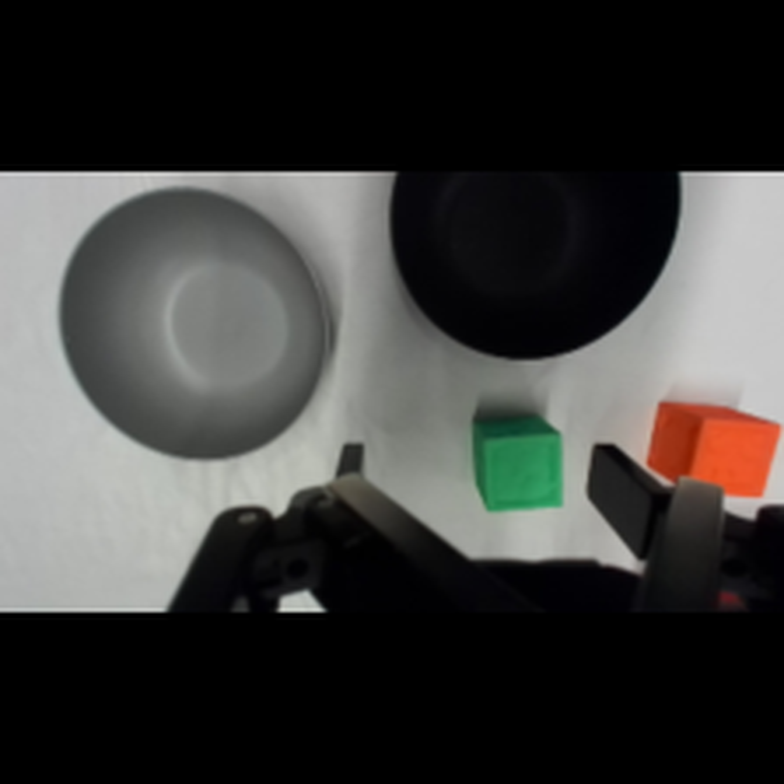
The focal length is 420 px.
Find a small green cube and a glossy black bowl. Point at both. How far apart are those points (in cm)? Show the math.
Small green cube: pixel (519, 460), depth ≈ 29.8 cm
Glossy black bowl: pixel (533, 260), depth ≈ 31.6 cm
Difference in the image plane ≈ 14.8 cm
Depth difference = 31.6 − 29.8 = 1.8 cm
Total distance = √(difference in the image plane² + depth difference²) = √(14.8² + 1.8²) = 14.9 cm
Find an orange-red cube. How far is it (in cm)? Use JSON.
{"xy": [715, 446], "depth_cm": 28.8}
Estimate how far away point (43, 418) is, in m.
0.348
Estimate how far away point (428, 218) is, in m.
0.302
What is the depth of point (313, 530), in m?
0.105
